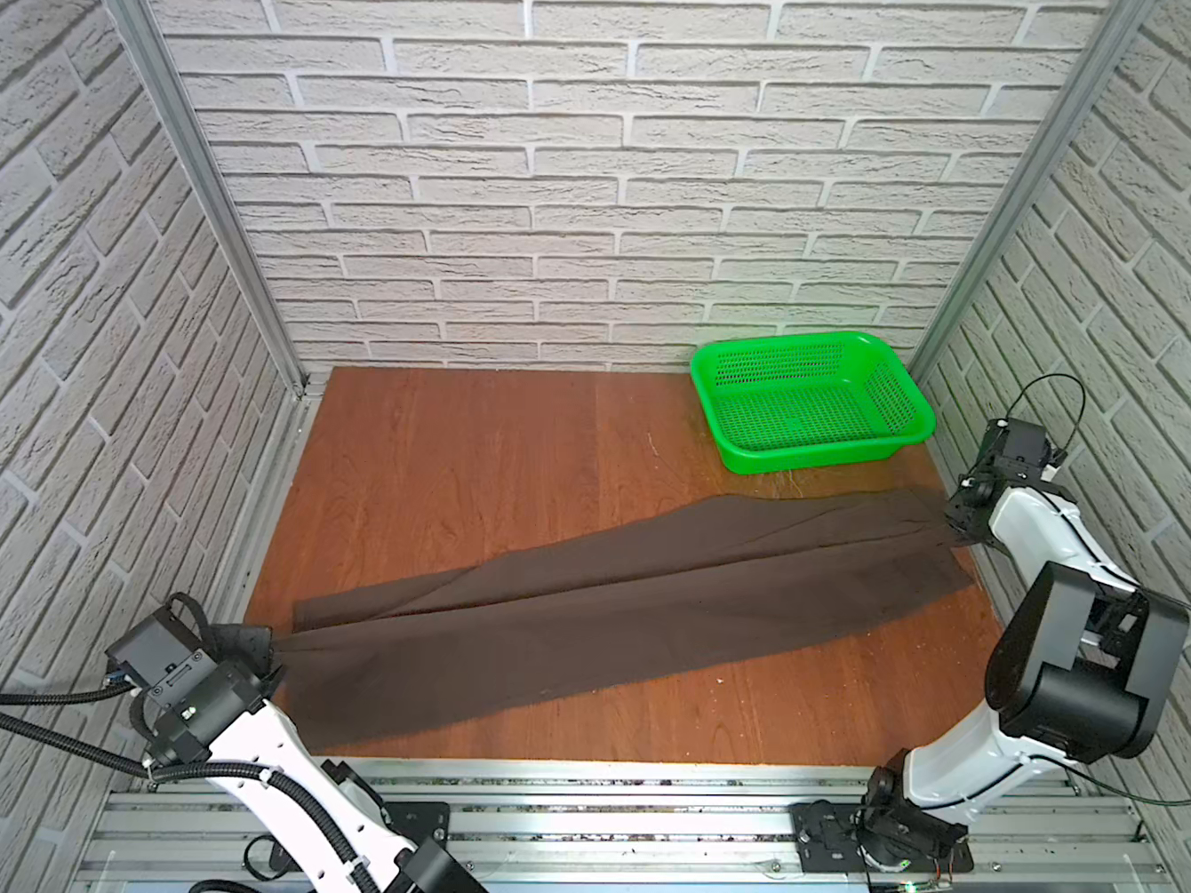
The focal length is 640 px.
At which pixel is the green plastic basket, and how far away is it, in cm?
(768, 402), 121.6 cm
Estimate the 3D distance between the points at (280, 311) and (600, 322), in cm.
57.6
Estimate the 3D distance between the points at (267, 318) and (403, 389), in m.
0.258
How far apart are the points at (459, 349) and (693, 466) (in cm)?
49.7
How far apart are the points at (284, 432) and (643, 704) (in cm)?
81.8
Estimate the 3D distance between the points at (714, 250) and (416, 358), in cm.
58.9
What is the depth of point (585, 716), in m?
0.848
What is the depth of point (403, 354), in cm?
123.7
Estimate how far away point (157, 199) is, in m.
0.859
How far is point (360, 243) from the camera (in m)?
1.062
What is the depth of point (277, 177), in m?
0.969
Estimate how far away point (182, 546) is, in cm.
91.1
